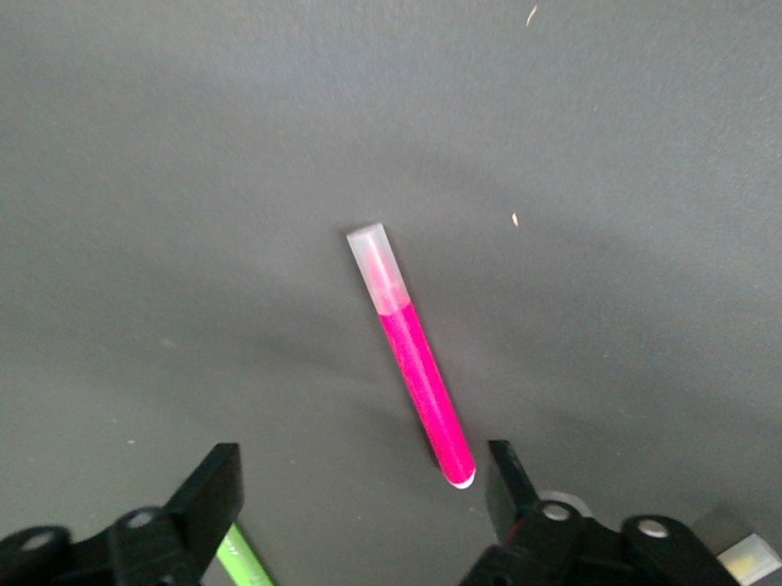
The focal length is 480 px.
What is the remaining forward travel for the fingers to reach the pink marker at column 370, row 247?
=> About 0.037 m, forward only.
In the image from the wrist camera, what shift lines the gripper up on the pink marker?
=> The move is 0.000 m to the right and 0.080 m up.
